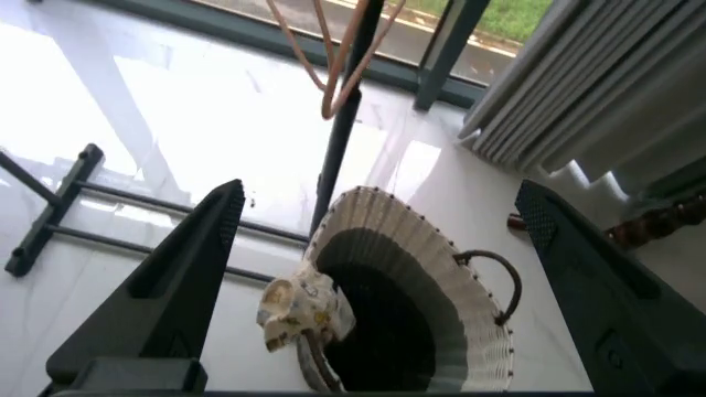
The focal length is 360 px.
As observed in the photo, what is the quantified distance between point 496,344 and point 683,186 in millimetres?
1101

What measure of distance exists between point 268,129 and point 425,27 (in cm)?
66.4

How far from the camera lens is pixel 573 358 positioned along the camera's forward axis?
1.110 meters

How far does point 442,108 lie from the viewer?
1.456 meters

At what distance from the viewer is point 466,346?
76.4 cm

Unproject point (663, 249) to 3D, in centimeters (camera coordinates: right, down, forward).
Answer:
(106.8, 18.1, 121.5)

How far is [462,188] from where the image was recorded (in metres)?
1.311

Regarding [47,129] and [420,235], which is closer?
[420,235]

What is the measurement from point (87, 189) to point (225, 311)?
1.799 feet

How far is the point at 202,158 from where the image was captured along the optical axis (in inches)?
45.36

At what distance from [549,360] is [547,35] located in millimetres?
958

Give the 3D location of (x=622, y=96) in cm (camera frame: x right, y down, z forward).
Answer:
(81.6, -30.5, 107.0)

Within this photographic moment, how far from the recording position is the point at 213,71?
130.9cm

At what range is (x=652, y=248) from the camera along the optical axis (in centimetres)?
121.5

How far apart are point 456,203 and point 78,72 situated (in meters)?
1.376

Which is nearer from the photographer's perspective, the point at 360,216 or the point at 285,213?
the point at 360,216

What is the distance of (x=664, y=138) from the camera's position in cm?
118.3

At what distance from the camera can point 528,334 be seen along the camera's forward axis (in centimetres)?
112.1

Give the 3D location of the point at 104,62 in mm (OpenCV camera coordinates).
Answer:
(-869, -473, 1236)

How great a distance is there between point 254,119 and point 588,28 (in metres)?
1.030

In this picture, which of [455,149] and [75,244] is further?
[455,149]
